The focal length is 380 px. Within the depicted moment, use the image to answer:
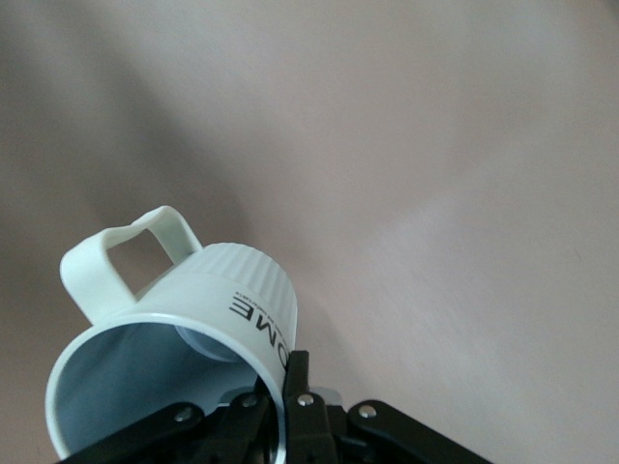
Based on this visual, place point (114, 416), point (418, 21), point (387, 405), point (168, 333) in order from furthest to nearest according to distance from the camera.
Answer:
point (418, 21) > point (168, 333) > point (114, 416) > point (387, 405)

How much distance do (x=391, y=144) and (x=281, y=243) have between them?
4.45 inches

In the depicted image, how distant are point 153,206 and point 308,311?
0.474 ft

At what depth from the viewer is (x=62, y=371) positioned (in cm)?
12.2

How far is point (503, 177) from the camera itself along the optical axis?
287mm

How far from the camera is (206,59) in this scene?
28.1cm

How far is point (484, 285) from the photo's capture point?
293mm

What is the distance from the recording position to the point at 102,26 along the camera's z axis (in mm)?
279

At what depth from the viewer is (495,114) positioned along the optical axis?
28.2cm

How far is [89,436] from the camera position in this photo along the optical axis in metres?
0.135

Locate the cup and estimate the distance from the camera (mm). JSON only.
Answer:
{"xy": [185, 339], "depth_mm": 208}

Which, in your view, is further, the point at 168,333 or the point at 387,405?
the point at 168,333

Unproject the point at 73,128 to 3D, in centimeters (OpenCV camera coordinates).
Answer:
(-18.0, -8.0, 28.0)

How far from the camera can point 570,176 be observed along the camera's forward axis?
28.5 cm

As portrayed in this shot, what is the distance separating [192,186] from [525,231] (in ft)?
0.854

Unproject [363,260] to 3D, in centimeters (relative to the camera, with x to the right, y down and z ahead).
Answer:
(4.0, 2.1, 29.2)

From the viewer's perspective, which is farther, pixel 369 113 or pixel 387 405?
pixel 369 113

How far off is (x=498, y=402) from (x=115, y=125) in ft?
1.218
